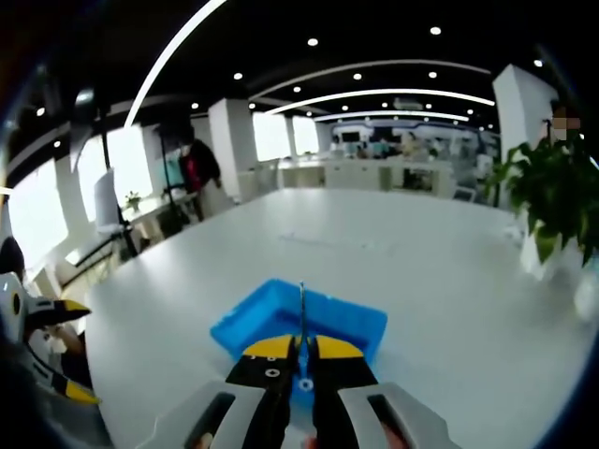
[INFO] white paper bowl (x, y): white paper bowl not found
[INFO] point column 375, row 185 ↔ point column 462, row 195 distance (metres): 1.04
[INFO] 3D dist point column 346, row 165 to point column 303, row 111 (metres): 3.23
